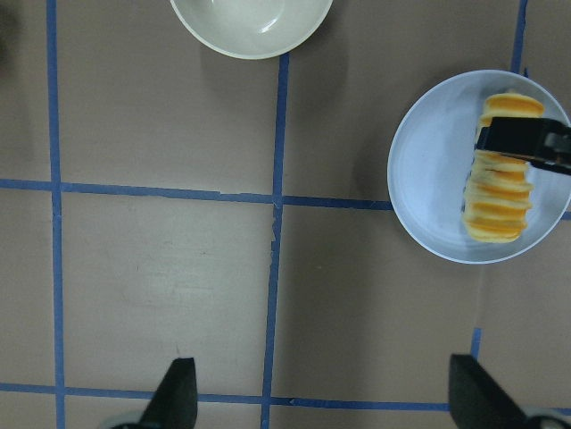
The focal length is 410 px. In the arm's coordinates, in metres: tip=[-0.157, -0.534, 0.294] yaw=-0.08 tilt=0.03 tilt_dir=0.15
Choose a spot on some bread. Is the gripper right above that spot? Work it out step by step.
Bread: at (496, 191)
Going straight down, the gripper lands at: (294, 239)
Offset right in the picture: about 0.202 m
Offset up in the picture: about 0.050 m
Picture right, in the arm's axes = (cos(yaw), sin(yaw)) = (cos(-0.08), sin(-0.08)) = (0.997, -0.080)
Picture up, in the arm's axes = (-sin(yaw), cos(yaw)) = (0.080, 0.997)
Move = offset right * picture right + offset up * picture up = 0.202 * (0.997, -0.080) + 0.050 * (0.080, 0.997) = (0.205, 0.034) m
New position = tip + move = (-0.157, -0.534) + (0.205, 0.034) = (0.048, -0.500) m
Distance to move = sqrt(0.205^2 + 0.034^2) = 0.208 m
Lined up (within 0.02 m)? 0.208 >= 0.02, so no
